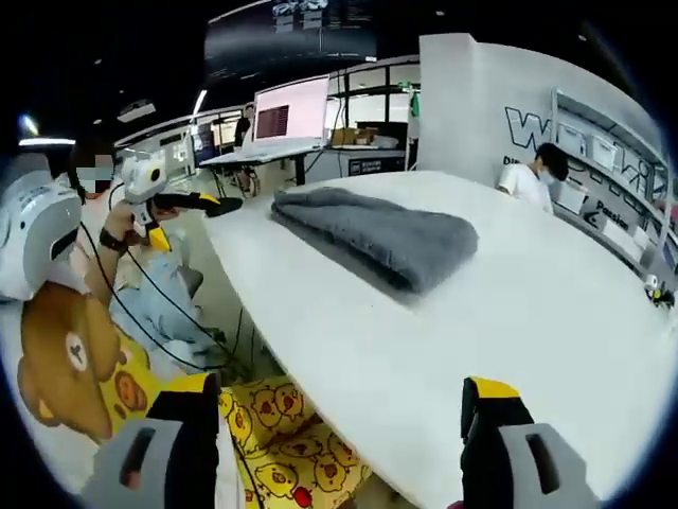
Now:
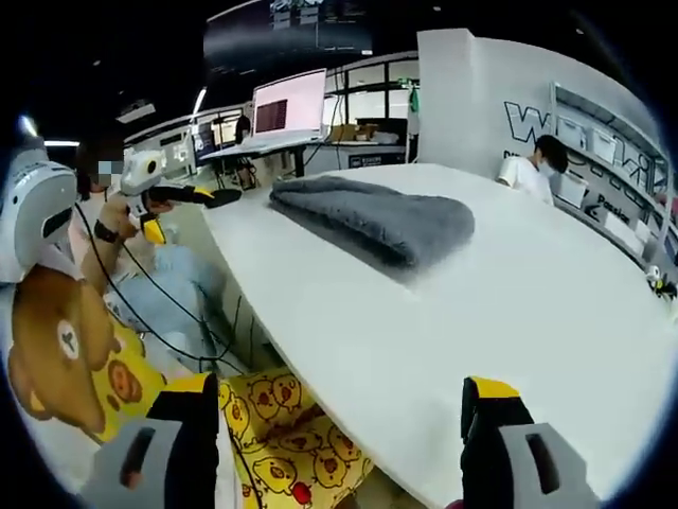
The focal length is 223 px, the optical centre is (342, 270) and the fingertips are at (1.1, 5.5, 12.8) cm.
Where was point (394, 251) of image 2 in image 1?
[400, 276]
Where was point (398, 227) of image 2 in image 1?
[404, 250]
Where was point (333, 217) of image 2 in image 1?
[338, 237]
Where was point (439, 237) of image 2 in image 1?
[443, 260]
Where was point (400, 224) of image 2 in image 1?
[405, 245]
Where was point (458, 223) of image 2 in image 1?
[462, 243]
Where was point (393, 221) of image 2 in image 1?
[397, 241]
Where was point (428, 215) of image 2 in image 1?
[432, 236]
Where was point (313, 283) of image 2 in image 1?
[317, 304]
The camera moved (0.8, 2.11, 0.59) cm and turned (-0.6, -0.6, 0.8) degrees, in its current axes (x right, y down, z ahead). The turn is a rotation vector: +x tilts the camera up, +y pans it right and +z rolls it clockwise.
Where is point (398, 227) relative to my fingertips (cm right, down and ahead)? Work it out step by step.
Same point in image 1: (404, 250)
Lens distortion: small
With the camera's turn undone = (404, 250) rotated by (0.6, 0.6, -0.8) degrees = (406, 247)
Shift in y = 247 − 227 = 20 px
Pixels from centre = 247 − 270 = -23 px
Depth = (focal length × move down − pixels from centre × move ahead) ÷ shift = (223 × 2.11 − (-23) × 0.59) ÷ 20 = (470.53 − (-13.57)) ÷ 20 = 484.1 ÷ 20 = 24.2 cm
Right of the camera ≈ 6.4 cm
Down from the camera ≈ -4.8 cm
From the fingertips = (right, down, depth) − fingertips = (6.4, -4.8, 24.2) − (1.1, 5.5, 12.8) = (5.3, -10.3, 11.4) cm
Between the fingers? no
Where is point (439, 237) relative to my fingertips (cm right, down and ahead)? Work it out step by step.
Same point in image 1: (443, 260)
Lens distortion: too large to triangulate
Depth by eye ≈ 25.9 cm
Right of the camera ≈ 12.2 cm
Down from the camera ≈ -4.0 cm
From the fingertips = (right, down, depth) − fingertips = (12.2, -4.0, 25.9) − (1.1, 5.5, 12.8) = (11.1, -9.5, 13.1) cm
Between the fingers? no
